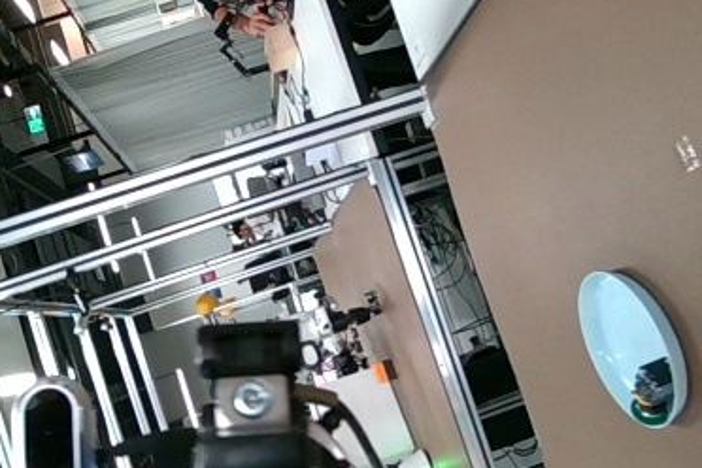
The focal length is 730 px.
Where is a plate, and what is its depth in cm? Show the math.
Position in the image: (629, 334)
Endpoints: (602, 273), (667, 425)
Size in pixels = √((667 - 602)² + (425 - 273)²) = 165 px
Physical size ≈ 17.6 cm
Depth = focal length · physical size / size in pixels = 730 · 17.6 / 165 = 77.9 cm
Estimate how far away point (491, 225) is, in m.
1.183
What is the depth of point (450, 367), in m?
1.845
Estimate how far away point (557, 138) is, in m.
0.857
